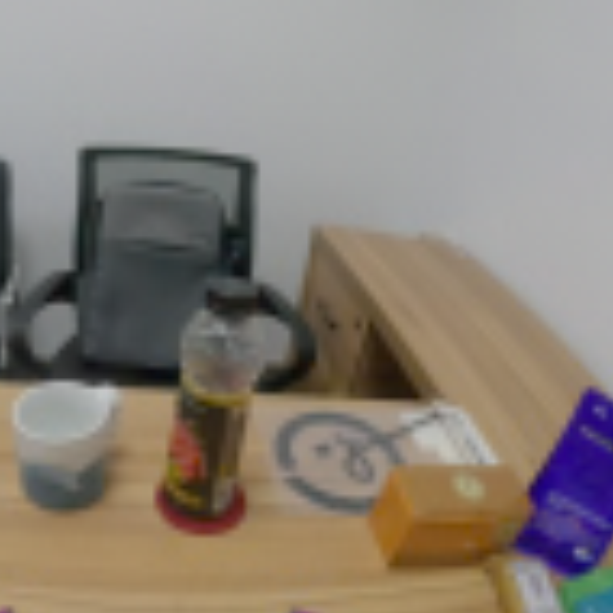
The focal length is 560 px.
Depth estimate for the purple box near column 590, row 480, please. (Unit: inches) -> Roughly 21.1 in
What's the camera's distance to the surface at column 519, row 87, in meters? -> Roughly 1.335 m
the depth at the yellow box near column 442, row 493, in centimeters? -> Roughly 50.6 cm
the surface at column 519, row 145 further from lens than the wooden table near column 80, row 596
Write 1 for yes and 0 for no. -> 1
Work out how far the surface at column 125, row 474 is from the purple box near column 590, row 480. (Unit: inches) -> Roughly 19.8 in
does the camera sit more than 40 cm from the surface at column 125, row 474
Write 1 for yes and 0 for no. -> 1
